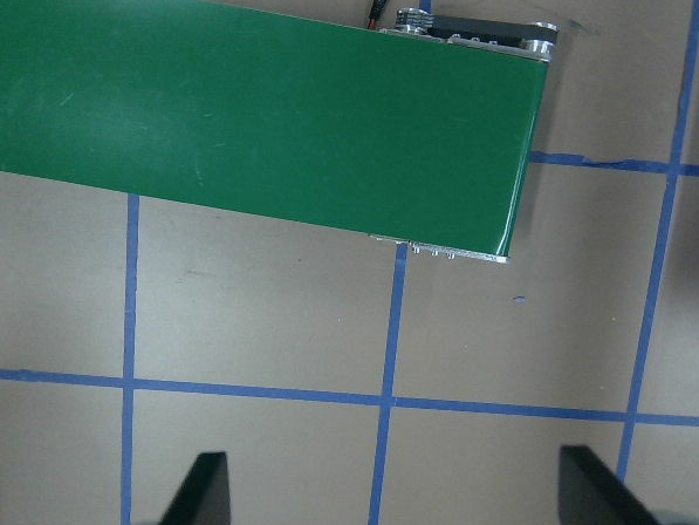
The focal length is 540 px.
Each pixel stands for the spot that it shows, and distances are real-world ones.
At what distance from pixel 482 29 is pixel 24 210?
42.2cm

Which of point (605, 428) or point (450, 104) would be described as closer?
point (450, 104)

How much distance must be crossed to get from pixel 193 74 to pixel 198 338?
0.237m

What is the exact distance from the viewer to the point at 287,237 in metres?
0.493

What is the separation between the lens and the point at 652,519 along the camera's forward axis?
0.112 m

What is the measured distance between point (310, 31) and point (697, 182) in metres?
0.371

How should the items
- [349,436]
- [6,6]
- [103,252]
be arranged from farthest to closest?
[349,436] → [103,252] → [6,6]

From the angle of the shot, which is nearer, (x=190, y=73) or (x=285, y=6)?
(x=190, y=73)

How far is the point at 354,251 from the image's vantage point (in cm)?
49.6

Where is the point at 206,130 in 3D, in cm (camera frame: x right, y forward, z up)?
(-10.8, 41.0, 10.0)

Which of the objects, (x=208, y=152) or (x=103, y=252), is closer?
(x=208, y=152)

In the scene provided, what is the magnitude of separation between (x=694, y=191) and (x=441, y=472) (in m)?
0.356

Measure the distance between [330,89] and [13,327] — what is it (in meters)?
0.368

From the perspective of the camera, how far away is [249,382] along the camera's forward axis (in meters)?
0.517

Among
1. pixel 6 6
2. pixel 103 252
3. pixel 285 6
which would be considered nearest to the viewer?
pixel 6 6

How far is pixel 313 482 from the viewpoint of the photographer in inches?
21.05

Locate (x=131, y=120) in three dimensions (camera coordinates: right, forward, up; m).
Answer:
(-0.165, 0.408, 0.108)

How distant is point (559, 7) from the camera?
46.2 cm

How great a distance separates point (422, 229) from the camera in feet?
1.384

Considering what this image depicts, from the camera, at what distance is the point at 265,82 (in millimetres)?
405

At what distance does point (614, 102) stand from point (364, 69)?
0.235 metres

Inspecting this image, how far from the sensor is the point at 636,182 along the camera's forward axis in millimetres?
488

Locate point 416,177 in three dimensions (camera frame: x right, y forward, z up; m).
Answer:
(0.052, 0.417, 0.066)
